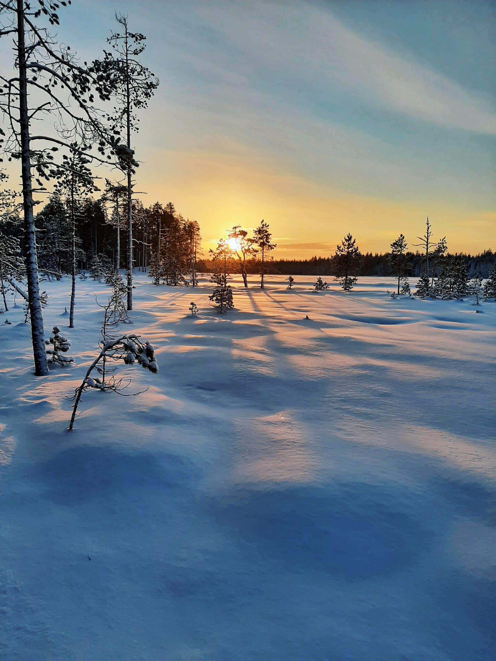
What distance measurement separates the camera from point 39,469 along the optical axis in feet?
14.0

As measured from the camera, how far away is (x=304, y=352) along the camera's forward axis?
11328 millimetres

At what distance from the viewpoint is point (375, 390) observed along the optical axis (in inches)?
311

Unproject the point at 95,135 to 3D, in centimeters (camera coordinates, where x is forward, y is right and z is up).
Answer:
(764, -347, 444)

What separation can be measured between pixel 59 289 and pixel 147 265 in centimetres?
3887

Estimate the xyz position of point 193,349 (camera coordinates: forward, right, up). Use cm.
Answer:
(1127, -183, -63)

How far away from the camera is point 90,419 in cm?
555

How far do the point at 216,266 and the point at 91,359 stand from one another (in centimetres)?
5908

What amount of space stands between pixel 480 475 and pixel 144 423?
4.92m

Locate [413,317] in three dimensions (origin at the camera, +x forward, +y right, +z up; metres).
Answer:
(21.52, 10.64, 0.85)

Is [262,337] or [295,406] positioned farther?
[262,337]

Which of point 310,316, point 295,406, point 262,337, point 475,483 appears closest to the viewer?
point 475,483

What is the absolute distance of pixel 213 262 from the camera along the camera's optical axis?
76375mm

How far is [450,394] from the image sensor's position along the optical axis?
772cm

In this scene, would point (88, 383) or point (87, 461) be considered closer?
point (87, 461)

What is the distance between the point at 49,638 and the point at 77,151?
27.4ft

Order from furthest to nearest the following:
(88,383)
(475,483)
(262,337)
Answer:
1. (262,337)
2. (88,383)
3. (475,483)

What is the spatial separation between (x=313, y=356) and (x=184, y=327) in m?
6.94

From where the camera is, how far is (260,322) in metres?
17.5

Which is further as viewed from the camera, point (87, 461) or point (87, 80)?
point (87, 80)

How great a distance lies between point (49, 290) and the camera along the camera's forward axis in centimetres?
3572

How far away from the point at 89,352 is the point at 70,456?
702cm

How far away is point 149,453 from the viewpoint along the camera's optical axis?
459cm
